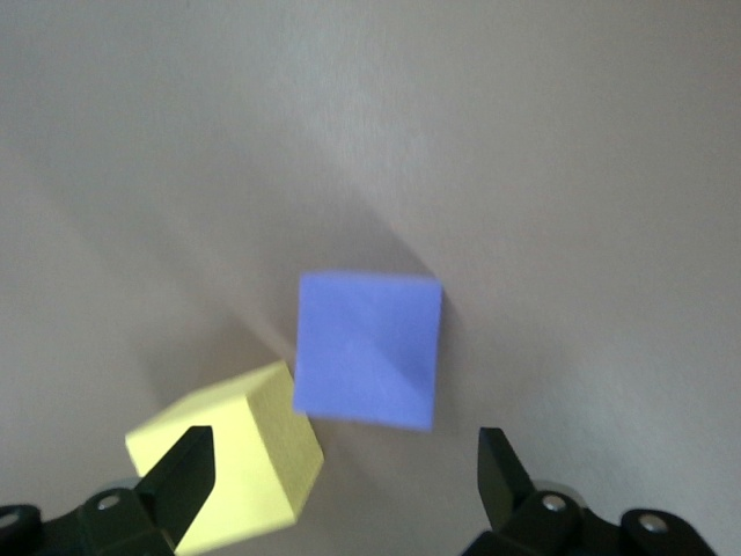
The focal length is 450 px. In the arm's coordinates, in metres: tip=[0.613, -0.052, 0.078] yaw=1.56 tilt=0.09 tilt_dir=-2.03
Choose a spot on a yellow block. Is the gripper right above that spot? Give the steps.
Yellow block: at (266, 446)
Where the gripper would land: (354, 428)
Gap right in the picture ≈ -0.039 m
Gap up in the picture ≈ -0.010 m
Picture right, in the arm's axes = (cos(yaw), sin(yaw)) = (cos(1.56), sin(1.56)) = (0.011, 1.000)
Picture up, in the arm's axes = (-sin(yaw), cos(yaw)) = (-1.000, 0.011)
Move = gap right × picture right + gap up × picture up = -0.039 × (0.011, 1.000) + (-0.010) × (-1.000, 0.011) = (0.010, -0.039) m
Target = tip + move = (0.613, -0.052) + (0.010, -0.039) = (0.623, -0.091) m
Length of the move = √(0.010² + (-0.039)²) = 0.040 m
Lined up (within 0.02 m)? 0.040 ≥ 0.02, so no
